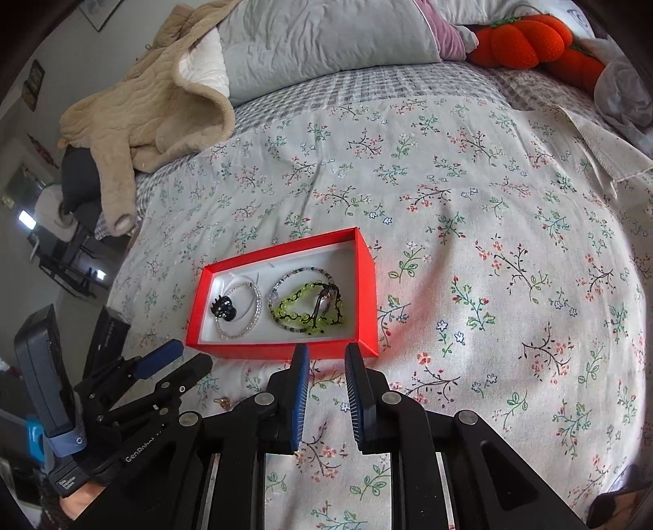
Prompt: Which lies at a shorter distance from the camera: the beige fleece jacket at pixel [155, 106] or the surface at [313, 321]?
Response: The closer one is the surface at [313, 321].

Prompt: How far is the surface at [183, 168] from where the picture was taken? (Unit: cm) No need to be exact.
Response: Roughly 48 centimetres.

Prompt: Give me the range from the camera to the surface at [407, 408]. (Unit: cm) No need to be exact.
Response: I'd say 7 centimetres.

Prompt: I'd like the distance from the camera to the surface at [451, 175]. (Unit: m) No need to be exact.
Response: 0.27 metres.

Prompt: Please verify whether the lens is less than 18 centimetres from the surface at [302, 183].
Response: No

